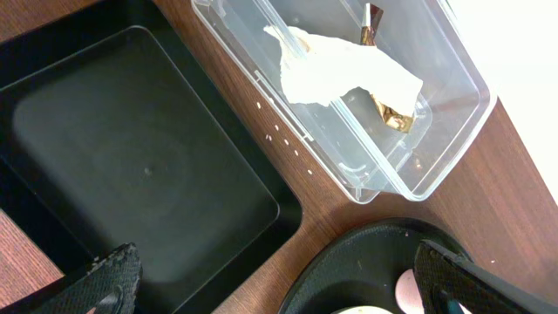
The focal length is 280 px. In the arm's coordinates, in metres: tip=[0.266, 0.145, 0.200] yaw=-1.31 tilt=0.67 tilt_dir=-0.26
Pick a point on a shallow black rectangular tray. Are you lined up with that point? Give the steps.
Shallow black rectangular tray: pixel (136, 166)
Going straight down, the gripper lands at: (203, 211)
Gap right in the image ≈ -0.065 m
Gap up in the image ≈ 0.043 m
Image right, in the arm's axes = (cos(yaw), sin(yaw)) = (cos(-1.31), sin(-1.31)) = (0.258, -0.966)
Image up, in the arm's axes = (-sin(yaw), cos(yaw)) = (0.966, 0.258)
Move = gap right × image right + gap up × image up = -0.065 × (0.258, -0.966) + 0.043 × (0.966, 0.258) = (0.025, 0.074) m
New position = tip + move = (0.266, 0.145) + (0.025, 0.074) = (0.291, 0.219) m
Length of the move = √(0.025² + 0.074²) = 0.078 m
Lined up (within 0.02 m)? 0.078 ≥ 0.02, so no
